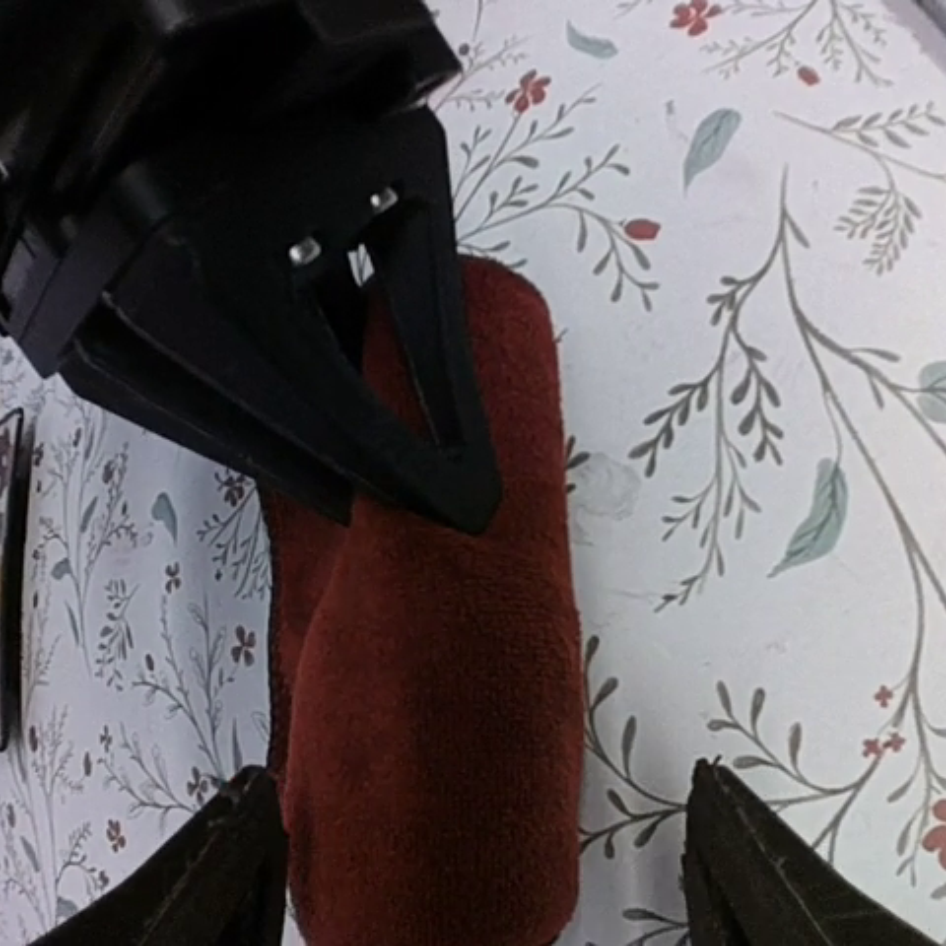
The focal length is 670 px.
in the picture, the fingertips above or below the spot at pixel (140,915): above
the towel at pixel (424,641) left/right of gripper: left
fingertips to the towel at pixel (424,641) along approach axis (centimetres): 2
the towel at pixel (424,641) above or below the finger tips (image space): above
